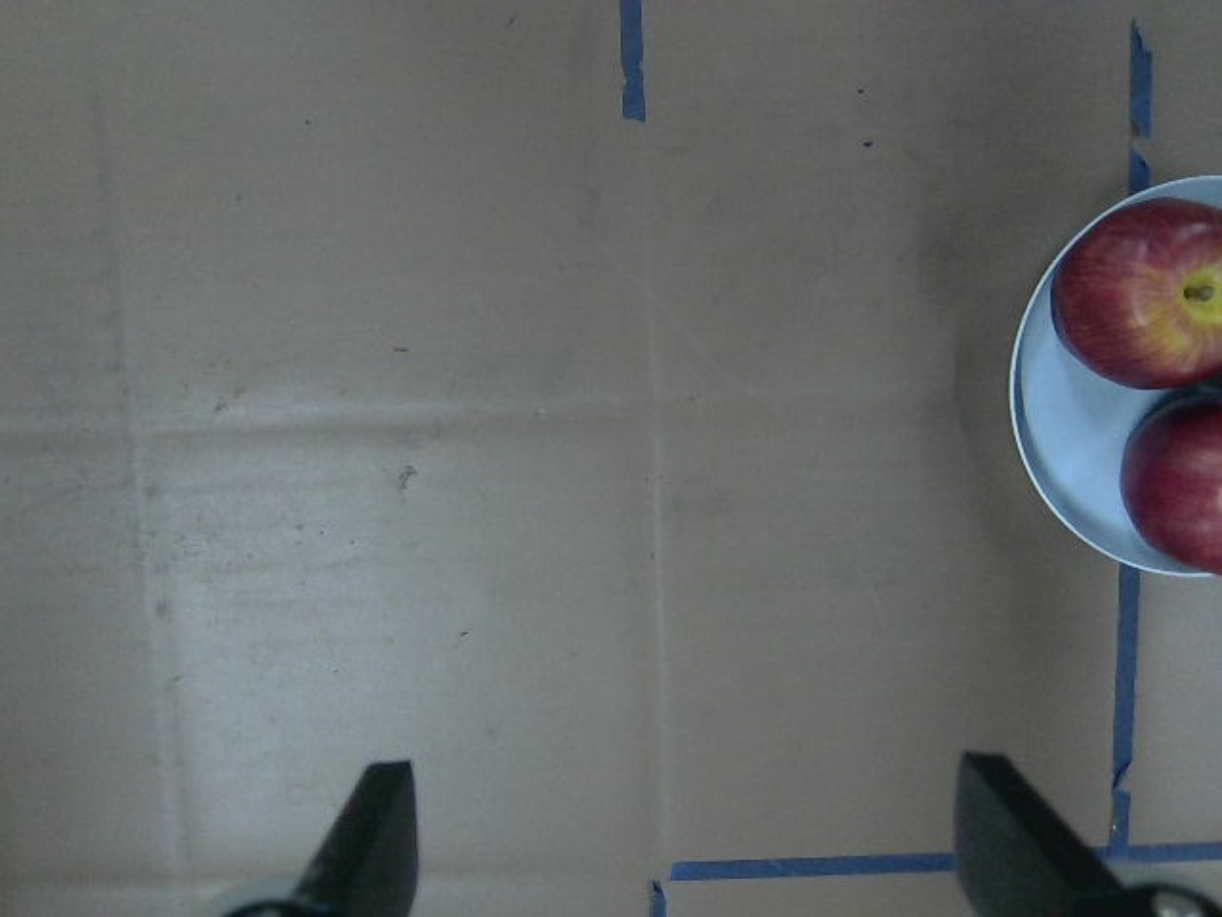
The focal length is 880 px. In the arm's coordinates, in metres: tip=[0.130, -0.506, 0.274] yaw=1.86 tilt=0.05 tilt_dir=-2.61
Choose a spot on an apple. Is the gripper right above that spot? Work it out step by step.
Apple: pixel (1138, 281)
Where the gripper would land: (648, 550)
Error right in the picture ≈ 0.197 m
Error up in the picture ≈ 0.117 m
Picture right, in the arm's axes = (cos(yaw), sin(yaw)) = (cos(1.86), sin(1.86)) = (-0.285, 0.958)
Picture up, in the arm's axes = (-sin(yaw), cos(yaw)) = (-0.958, -0.285)
Move = error right × picture right + error up × picture up = 0.197 × (-0.285, 0.958) + 0.117 × (-0.958, -0.285) = (-0.168, 0.155) m
Goal = tip + move = (0.130, -0.506) + (-0.168, 0.155) = (-0.038, -0.351) m
Distance to move = √((-0.168)² + 0.155²) = 0.229 m
Lined up (within 0.02 m)? 0.229 ≥ 0.02, so no
